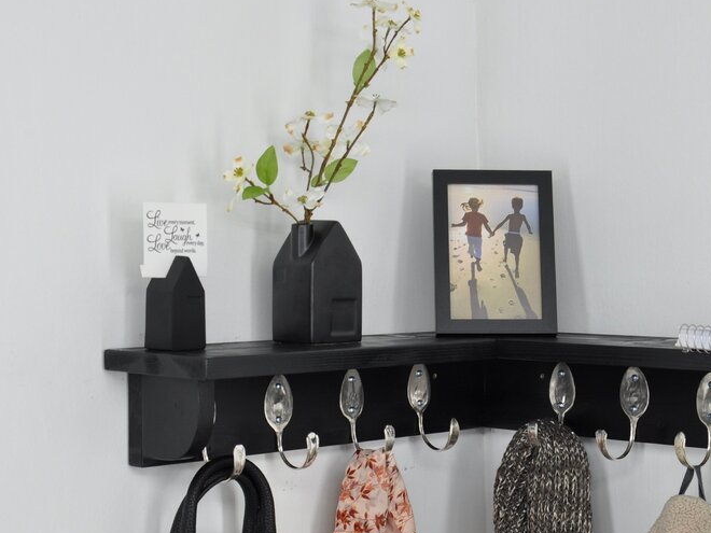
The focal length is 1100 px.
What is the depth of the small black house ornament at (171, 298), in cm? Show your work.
Opposite edges: (176, 256), (176, 352)
Physical span ~ 9.6 cm
Span in the image = 352 - 256 = 96 px
Distance = focal length * physical span / span in the image = 1100 * 9.6 / 96 = 110.0 cm
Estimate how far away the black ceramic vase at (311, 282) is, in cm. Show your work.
Opposite edges: (317, 220), (317, 344)
Physical span ~ 13.5 cm
Span in the image = 344 - 220 = 124 px
Distance = focal length * physical span / span in the image = 1100 * 13.5 / 124 = 119.8 cm
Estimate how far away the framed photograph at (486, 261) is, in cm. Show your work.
Opposite edges: (494, 169), (494, 334)
Physical span ~ 20.4 cm
Span in the image = 334 - 169 = 165 px
Distance = focal length * physical span / span in the image = 1100 * 20.4 / 165 = 136.0 cm
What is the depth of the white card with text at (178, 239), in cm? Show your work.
Opposite edges: (163, 202), (163, 277)
Physical span ~ 7.6 cm
Span in the image = 277 - 202 = 75 px
Distance = focal length * physical span / span in the image = 1100 * 7.6 / 75 = 111.5 cm
